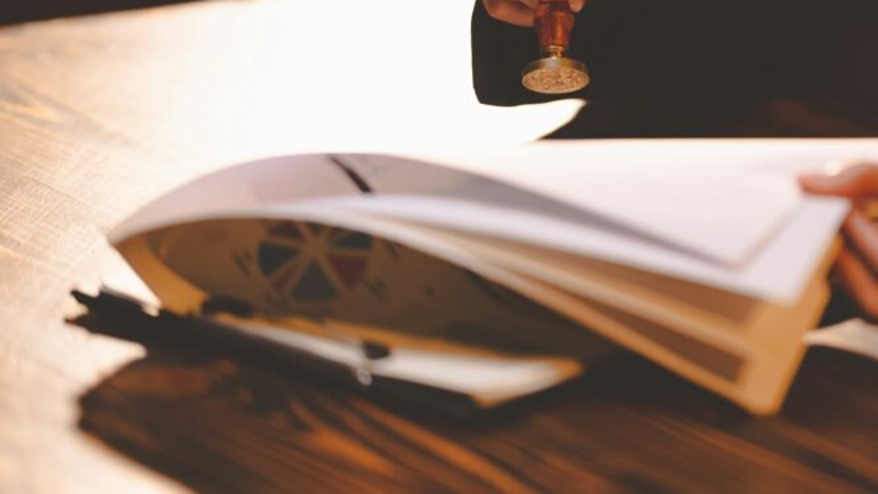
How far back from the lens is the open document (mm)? 798 mm, roughly.
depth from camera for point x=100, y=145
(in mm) 1030 mm, roughly.
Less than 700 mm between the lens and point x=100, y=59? No.
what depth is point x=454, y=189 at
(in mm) Point x=454, y=189 sits about 837 mm away.
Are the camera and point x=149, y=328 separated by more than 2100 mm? No.
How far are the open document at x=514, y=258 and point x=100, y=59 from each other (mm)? Just about 436 mm.
